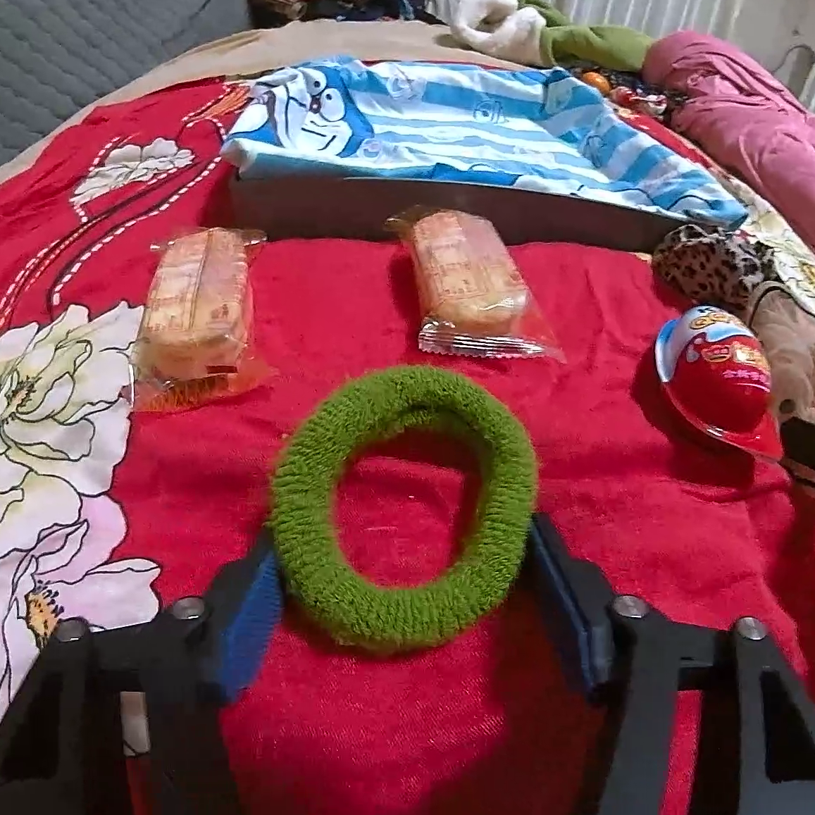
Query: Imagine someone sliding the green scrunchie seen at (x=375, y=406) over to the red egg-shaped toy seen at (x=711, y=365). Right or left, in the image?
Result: right
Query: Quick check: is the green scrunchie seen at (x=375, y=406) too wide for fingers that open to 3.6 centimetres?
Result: yes
